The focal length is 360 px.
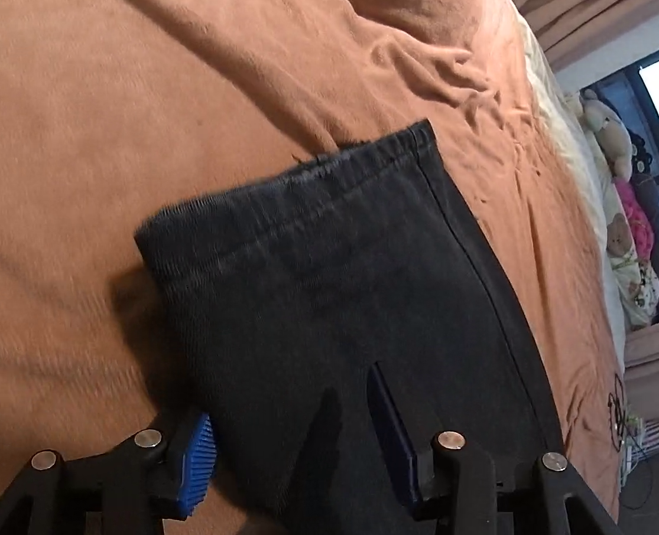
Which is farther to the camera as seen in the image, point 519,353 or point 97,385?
point 519,353

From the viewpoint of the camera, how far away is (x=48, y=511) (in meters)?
0.04

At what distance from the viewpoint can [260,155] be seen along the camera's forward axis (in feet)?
0.51

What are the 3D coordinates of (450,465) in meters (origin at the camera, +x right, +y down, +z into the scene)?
(0.027, 0.043, 0.067)

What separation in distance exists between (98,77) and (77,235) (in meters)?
0.07

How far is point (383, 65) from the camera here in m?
0.27

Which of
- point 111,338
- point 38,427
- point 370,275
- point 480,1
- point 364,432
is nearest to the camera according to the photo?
point 38,427

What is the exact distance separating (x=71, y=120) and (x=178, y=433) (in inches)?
4.31

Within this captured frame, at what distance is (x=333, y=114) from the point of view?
18.9cm

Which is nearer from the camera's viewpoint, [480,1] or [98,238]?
[98,238]

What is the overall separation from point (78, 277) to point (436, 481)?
106 mm

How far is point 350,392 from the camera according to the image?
0.14 meters

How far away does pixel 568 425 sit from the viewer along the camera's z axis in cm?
35.8

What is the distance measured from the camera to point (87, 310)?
0.276 feet

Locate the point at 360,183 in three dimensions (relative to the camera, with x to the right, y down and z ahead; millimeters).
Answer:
(16, -41, 177)

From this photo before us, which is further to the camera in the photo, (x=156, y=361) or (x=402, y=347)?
(x=402, y=347)

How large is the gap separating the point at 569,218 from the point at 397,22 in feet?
2.06

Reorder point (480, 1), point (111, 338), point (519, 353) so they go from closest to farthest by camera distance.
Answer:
point (111, 338)
point (519, 353)
point (480, 1)

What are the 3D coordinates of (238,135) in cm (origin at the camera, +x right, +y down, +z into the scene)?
(-3.9, -5.9, 14.9)

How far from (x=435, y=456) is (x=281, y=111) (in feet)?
0.53

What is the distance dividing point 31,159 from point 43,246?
3.2 centimetres

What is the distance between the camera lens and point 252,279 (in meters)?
0.12

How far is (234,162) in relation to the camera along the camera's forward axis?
5.63 inches
